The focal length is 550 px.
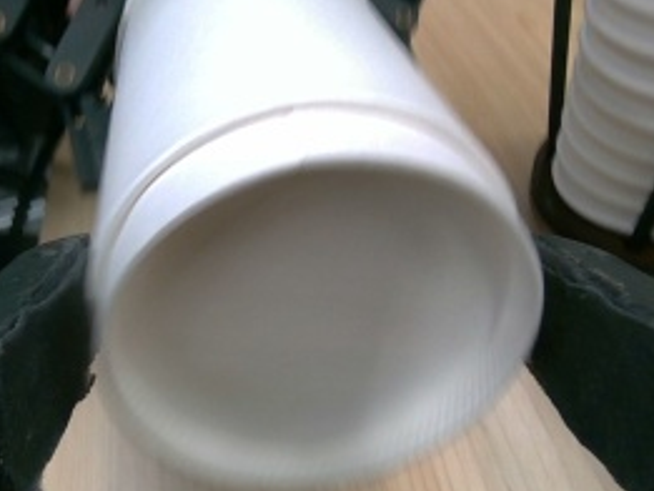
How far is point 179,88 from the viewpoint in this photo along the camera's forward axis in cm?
9.0

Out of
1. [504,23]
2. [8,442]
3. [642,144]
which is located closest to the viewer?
[8,442]

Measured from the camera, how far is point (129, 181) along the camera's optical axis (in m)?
0.08

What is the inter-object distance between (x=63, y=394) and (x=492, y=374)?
0.211 ft

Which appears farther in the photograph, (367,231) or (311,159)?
(367,231)

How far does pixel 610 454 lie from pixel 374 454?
1.60 inches

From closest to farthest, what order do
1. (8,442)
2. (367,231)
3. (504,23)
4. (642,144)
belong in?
(8,442)
(367,231)
(642,144)
(504,23)

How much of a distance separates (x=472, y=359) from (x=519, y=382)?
15.5 cm

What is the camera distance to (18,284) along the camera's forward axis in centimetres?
7.3

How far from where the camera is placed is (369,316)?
95 millimetres

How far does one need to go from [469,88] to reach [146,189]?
1.003 feet

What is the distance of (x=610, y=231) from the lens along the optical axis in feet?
0.84

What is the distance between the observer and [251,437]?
10.1 centimetres

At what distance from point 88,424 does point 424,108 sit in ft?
0.76

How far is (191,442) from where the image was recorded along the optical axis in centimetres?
9.7

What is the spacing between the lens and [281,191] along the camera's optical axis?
6.9 centimetres

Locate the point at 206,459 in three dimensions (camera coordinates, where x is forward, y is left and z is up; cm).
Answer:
(9.8, 2.2, -3.9)

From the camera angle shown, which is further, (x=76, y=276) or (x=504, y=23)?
(x=504, y=23)

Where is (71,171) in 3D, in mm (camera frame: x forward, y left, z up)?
(361, 179, 52)

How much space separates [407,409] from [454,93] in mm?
283

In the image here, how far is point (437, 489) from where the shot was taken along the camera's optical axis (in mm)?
209

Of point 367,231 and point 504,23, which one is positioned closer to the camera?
point 367,231

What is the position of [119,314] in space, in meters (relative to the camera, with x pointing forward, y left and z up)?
(0.076, 0.030, -0.010)
